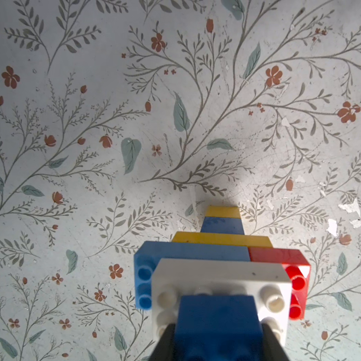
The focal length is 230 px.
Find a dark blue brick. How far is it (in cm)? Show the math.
Location: (218, 337)
Edge pixels: (174, 351), (261, 351)
Apparent size = 261 - 174 = 87 px
Actual size: about 3.0 cm
Depth = focal length * actual size / apparent size = 230 * 3.0 / 87 = 7.9 cm
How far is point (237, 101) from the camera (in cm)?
21.3
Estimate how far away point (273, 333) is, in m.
0.088
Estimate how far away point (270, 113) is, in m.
0.214
